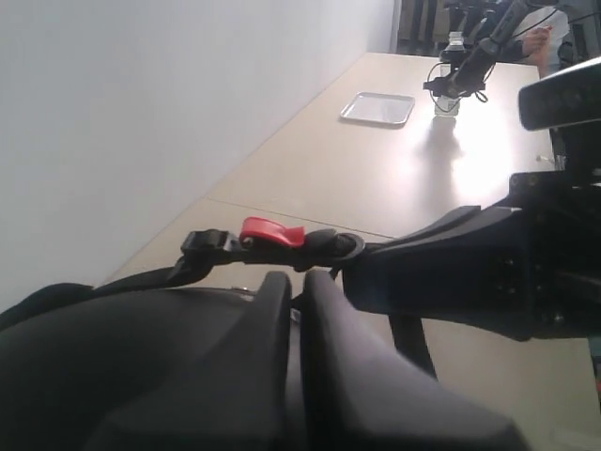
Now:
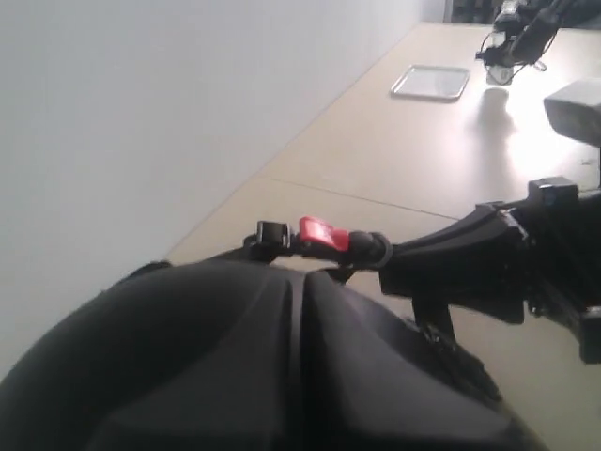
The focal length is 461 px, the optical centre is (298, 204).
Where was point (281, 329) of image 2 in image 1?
on the gripper
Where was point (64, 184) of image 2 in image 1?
out of view
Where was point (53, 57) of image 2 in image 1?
out of view
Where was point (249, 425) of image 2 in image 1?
on the gripper
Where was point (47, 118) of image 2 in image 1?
out of view
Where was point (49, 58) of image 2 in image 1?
out of view
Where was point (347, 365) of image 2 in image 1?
on the gripper
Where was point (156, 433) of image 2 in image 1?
on the gripper
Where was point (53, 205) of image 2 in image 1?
out of view
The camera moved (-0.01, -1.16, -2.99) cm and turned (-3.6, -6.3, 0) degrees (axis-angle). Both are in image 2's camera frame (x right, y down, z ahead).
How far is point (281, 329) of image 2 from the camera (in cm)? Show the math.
Same point in image 1: it moves with the camera, so can't triangulate
Estimated depth: about 8.8 cm
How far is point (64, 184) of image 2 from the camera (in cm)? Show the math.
Same point in image 1: out of view, so can't triangulate
Estimated depth: about 54.0 cm
